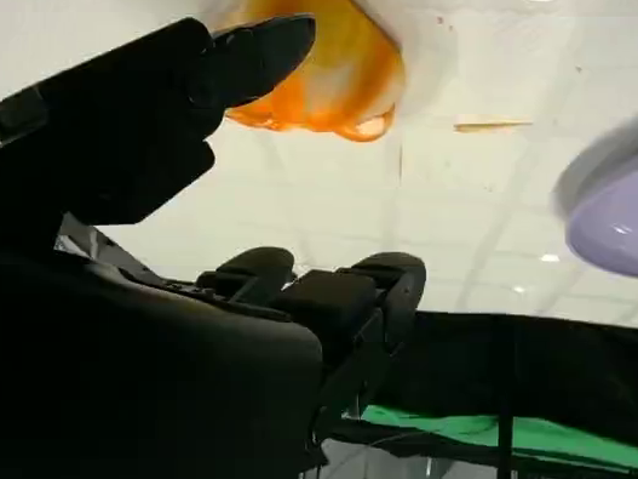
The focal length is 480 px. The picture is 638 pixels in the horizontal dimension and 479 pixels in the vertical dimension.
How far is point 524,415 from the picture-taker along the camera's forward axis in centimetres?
84.9

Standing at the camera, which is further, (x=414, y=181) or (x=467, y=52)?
(x=414, y=181)

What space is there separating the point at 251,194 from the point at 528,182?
219 mm

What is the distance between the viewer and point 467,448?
3.597 feet

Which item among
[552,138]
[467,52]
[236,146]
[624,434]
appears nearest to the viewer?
[467,52]

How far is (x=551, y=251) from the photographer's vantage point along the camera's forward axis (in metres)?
0.41

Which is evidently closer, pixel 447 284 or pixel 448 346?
pixel 447 284

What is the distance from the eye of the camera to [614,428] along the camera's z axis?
0.83 meters

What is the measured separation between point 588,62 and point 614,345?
2.768 feet

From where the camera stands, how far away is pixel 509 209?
354 mm

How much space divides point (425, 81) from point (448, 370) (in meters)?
0.73

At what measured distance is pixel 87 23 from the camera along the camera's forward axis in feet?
0.84

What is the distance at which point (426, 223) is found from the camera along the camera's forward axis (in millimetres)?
400

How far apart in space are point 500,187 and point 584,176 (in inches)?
2.09

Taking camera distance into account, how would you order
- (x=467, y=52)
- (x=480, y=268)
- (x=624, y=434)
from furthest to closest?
(x=624, y=434) → (x=480, y=268) → (x=467, y=52)

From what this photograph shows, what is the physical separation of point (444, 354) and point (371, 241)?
20.53 inches

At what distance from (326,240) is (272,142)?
0.16 meters

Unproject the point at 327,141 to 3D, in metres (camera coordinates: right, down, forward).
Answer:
(0.006, -0.066, 0.317)

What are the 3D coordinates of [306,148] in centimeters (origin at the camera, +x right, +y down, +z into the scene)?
(-0.8, -6.3, 32.9)

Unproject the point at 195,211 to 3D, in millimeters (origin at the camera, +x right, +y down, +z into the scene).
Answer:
(-118, -27, 458)

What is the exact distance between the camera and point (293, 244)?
0.49 metres

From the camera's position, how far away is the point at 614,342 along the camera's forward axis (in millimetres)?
887

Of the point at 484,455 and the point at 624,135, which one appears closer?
the point at 624,135
